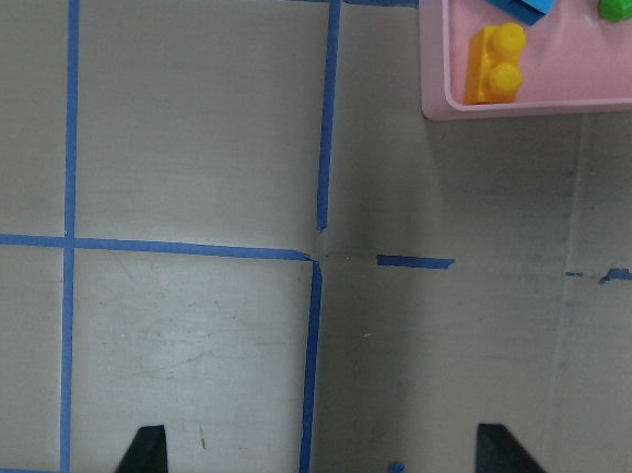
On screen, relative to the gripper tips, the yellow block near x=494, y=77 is higher.
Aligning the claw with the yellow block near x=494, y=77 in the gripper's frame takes 6 in right and 7 in up.
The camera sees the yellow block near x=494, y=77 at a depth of 16 in.
